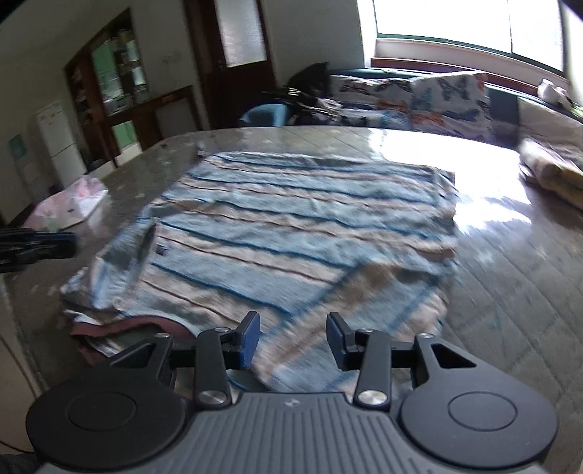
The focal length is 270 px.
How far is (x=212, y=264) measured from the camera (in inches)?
11.21

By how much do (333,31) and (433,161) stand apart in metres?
2.112

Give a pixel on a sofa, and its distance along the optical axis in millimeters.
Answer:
[420,105], 1613 millimeters

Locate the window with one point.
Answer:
(467,24)

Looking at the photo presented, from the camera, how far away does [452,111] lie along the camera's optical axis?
1.514 m

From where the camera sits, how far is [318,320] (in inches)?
8.27

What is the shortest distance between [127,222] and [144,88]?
3403mm

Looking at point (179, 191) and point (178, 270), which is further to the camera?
point (179, 191)

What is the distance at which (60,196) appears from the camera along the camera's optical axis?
1.462 ft

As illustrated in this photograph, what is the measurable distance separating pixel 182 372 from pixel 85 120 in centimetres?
560.0

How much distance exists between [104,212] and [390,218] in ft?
1.728

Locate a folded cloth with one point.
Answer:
(552, 174)

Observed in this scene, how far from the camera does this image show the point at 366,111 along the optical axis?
1.714m

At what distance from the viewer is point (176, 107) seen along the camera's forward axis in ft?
9.295

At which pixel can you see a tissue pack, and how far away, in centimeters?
(70, 203), 43.7 centimeters

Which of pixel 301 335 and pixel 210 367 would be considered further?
pixel 301 335

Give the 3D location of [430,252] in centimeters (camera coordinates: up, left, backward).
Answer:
(-1.4, -14.0, -25.1)

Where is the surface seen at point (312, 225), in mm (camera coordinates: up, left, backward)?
(14, -25, -319)

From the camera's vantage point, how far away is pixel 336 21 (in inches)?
68.26

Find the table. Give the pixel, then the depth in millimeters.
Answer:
(512, 262), 223 millimeters

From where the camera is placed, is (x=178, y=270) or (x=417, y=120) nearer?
(x=178, y=270)

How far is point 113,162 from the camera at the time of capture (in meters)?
2.742

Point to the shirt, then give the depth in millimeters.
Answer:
[302,232], 309 millimeters
